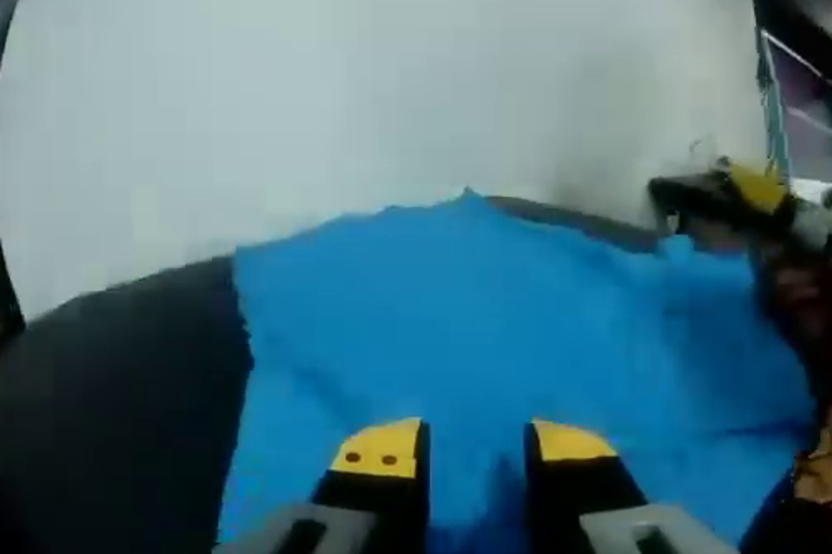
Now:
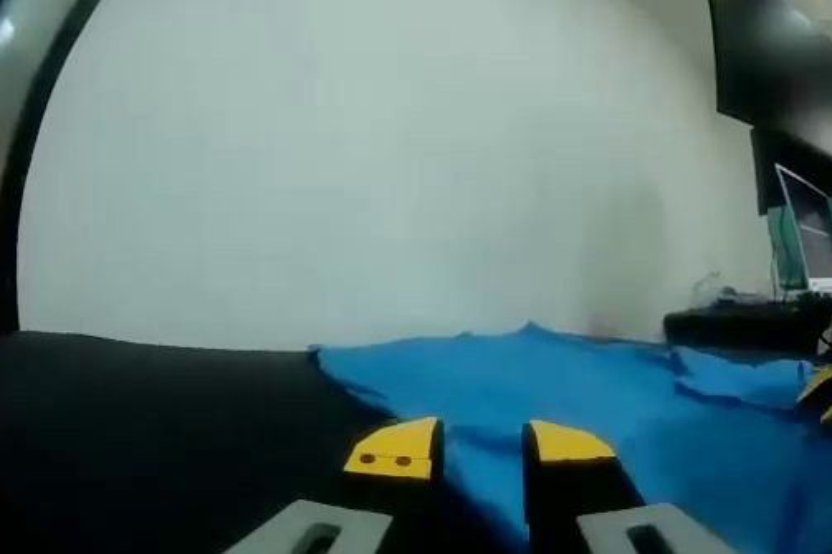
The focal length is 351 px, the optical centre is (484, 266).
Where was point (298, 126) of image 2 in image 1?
[233, 44]
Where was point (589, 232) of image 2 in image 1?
[560, 91]
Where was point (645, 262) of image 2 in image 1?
[628, 121]
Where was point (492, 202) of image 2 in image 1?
[445, 70]
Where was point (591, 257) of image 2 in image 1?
[562, 116]
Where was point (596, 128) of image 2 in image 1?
out of view
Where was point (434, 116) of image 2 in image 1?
out of view
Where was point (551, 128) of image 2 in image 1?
out of view
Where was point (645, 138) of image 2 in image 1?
out of view
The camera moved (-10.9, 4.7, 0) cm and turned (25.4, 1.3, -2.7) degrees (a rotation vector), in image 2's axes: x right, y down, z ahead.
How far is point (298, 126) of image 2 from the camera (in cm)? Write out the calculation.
Match in image 1: (233, 44)
Lens distortion: too large to triangulate
Depth ≈ 53.3 cm
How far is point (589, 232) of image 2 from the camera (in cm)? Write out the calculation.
Match in image 1: (560, 91)
Lens distortion: too large to triangulate
Depth ≈ 101.5 cm
